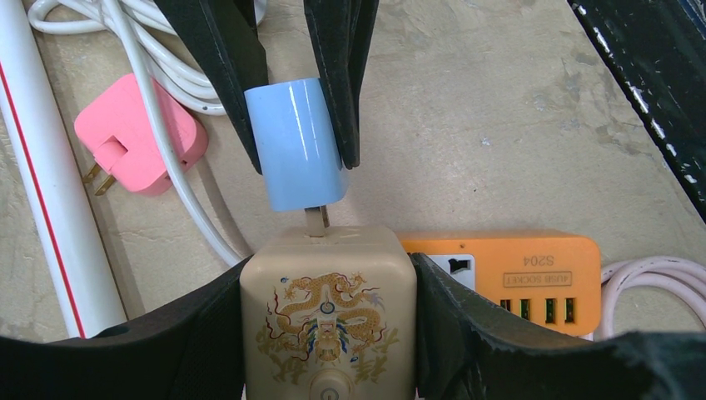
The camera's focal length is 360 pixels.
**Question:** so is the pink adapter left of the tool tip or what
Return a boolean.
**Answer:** true

